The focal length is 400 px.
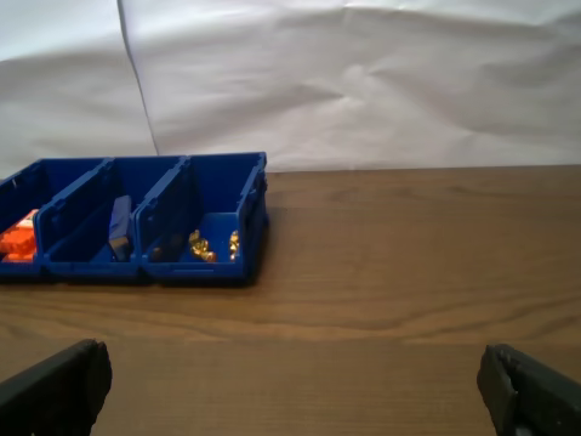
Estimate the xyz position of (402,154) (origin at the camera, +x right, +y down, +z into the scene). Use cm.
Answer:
(16.8, -9.4, 59.4)

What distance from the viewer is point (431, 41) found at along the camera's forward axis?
0.51 meters

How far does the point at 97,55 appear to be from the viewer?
557 mm

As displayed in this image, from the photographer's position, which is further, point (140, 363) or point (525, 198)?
point (525, 198)

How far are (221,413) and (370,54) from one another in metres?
0.46

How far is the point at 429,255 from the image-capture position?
412mm

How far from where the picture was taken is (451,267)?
0.39m

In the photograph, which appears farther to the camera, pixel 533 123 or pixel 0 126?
pixel 0 126

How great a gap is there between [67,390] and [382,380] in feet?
0.81

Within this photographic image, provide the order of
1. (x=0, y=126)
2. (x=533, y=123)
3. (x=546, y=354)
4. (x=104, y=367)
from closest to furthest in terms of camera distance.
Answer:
(x=104, y=367) < (x=546, y=354) < (x=533, y=123) < (x=0, y=126)

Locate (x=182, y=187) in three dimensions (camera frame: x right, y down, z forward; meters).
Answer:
(-0.122, -0.034, 0.453)

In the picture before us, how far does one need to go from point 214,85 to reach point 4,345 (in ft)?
1.29

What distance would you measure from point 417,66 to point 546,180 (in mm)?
241

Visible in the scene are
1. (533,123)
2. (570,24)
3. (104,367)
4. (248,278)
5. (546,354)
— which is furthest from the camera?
(533,123)

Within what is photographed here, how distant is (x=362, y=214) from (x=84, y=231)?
12.60 inches

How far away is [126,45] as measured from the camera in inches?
21.49

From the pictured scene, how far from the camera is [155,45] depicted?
543 mm

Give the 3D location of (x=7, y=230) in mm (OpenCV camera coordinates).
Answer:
(-304, 13, 431)

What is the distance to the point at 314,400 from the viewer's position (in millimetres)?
274

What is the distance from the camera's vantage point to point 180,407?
0.28m

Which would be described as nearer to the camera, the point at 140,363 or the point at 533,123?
the point at 140,363

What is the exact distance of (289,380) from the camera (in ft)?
0.95

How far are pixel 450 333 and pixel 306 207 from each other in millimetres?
256
